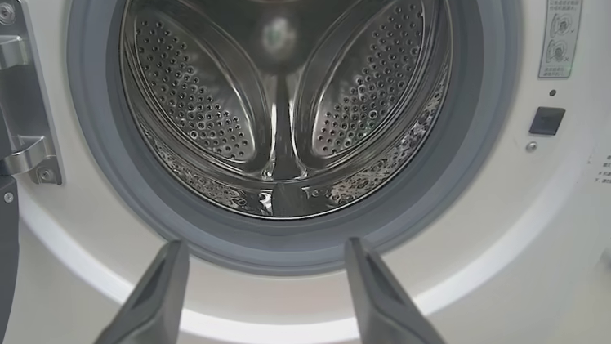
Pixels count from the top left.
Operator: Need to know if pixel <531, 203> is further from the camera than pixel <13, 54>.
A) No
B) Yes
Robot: B)
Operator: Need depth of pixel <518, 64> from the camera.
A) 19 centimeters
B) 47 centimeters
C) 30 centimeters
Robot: C)
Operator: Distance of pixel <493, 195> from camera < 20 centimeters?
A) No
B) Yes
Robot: A)
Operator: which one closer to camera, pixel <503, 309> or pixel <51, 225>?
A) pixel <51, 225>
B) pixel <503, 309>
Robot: A)
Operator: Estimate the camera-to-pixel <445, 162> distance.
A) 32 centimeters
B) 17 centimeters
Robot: A)
